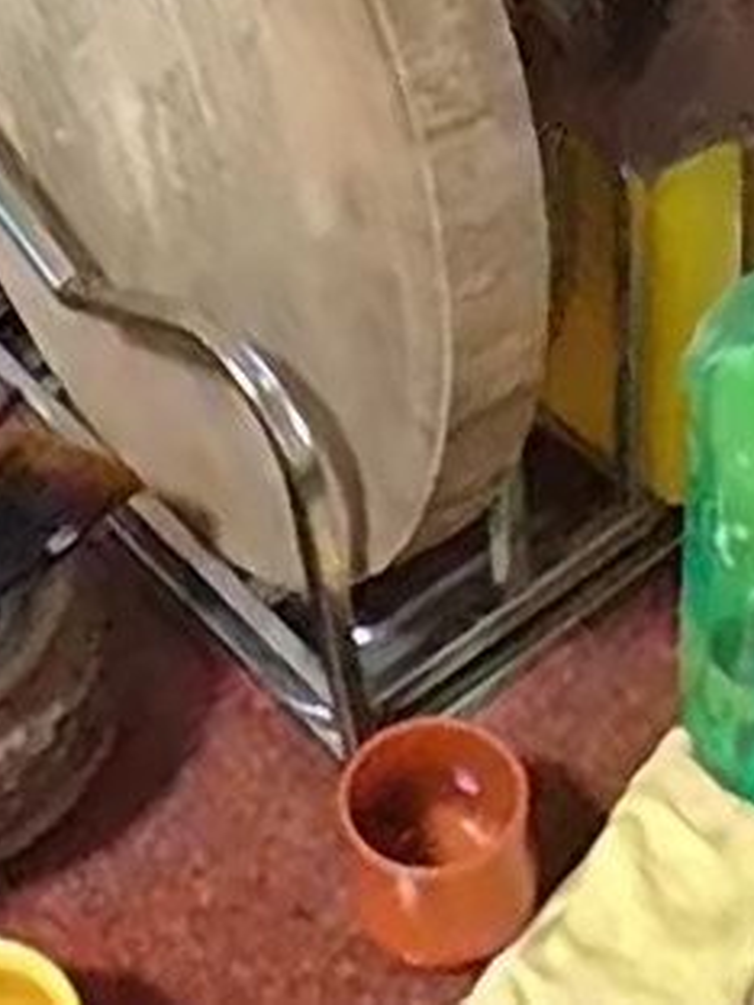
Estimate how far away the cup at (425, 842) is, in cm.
61.9
